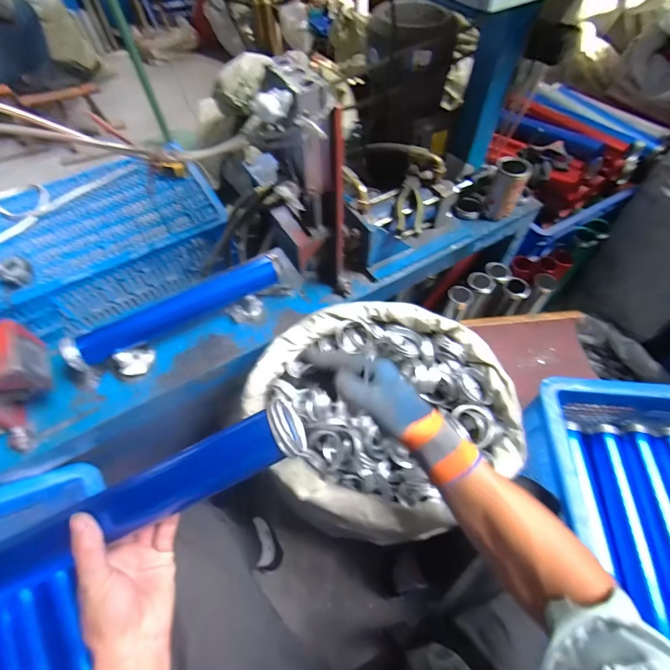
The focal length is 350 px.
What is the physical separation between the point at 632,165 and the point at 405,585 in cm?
120.3

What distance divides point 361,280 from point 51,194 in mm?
977

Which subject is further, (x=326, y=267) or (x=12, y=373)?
(x=326, y=267)

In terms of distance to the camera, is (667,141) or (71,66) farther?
(71,66)

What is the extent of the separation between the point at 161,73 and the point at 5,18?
72.8 cm

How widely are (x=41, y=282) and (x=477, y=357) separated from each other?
3.289 feet

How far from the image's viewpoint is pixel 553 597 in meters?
0.308

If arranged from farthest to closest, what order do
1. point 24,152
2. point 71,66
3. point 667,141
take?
point 24,152 → point 71,66 → point 667,141

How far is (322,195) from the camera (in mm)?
524

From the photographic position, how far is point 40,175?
5.399 feet

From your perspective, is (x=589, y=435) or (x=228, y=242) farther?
(x=228, y=242)

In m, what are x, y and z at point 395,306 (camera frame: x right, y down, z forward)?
(0.102, -0.048, 0.587)

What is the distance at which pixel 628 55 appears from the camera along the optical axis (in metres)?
1.047

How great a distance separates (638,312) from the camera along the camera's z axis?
0.970m

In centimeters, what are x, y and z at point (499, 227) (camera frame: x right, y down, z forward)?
(37.1, -24.2, 79.2)

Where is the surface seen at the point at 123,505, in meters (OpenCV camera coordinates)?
(-0.200, 0.161, 0.331)

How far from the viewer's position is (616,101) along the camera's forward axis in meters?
1.139

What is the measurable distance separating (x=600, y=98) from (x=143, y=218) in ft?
4.937

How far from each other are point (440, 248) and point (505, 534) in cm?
54.9

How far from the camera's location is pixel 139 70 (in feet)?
4.932

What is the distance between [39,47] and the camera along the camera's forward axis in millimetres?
1795

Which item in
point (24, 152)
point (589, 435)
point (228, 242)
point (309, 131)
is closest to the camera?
point (309, 131)

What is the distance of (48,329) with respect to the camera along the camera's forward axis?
90.9 centimetres
